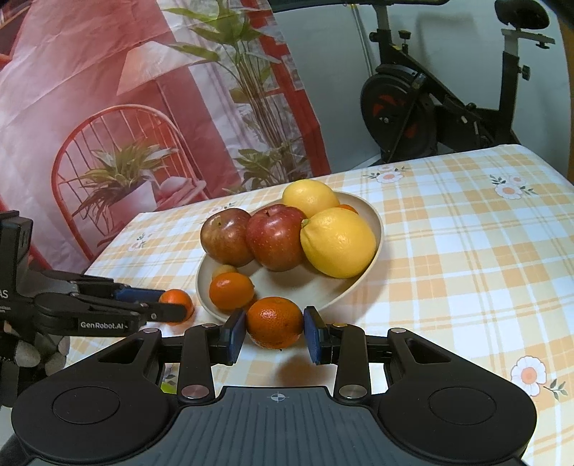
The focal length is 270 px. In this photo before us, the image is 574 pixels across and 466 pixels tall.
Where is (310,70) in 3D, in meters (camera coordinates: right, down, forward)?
(0.176, -0.915, 1.123)

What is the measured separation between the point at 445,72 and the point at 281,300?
4.629 feet

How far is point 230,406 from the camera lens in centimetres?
5.2

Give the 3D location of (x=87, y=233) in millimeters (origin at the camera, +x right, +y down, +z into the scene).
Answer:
(-527, -50, 616)

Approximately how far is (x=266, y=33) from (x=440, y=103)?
75.8 cm

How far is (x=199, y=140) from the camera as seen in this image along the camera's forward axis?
734 millimetres

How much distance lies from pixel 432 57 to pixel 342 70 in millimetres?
507

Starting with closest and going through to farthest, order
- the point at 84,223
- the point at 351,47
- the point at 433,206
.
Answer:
1. the point at 433,206
2. the point at 84,223
3. the point at 351,47

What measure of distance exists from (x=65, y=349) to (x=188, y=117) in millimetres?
702

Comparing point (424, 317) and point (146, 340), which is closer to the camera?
point (146, 340)

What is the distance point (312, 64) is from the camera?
3.657 feet

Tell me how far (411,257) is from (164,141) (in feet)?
2.30

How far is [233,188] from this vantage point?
0.85 metres

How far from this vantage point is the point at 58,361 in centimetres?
16.6

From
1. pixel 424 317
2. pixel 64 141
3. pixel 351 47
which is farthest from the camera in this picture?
pixel 351 47

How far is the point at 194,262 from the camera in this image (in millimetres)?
354

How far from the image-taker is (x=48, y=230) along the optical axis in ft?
1.76

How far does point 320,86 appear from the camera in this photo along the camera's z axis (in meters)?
1.19

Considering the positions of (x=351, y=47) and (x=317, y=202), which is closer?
(x=317, y=202)

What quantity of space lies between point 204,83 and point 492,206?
78.1 cm

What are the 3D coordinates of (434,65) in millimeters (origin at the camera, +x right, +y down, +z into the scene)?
(782, -910, 901)

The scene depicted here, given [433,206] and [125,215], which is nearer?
[433,206]

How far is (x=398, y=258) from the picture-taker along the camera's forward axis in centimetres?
22.6
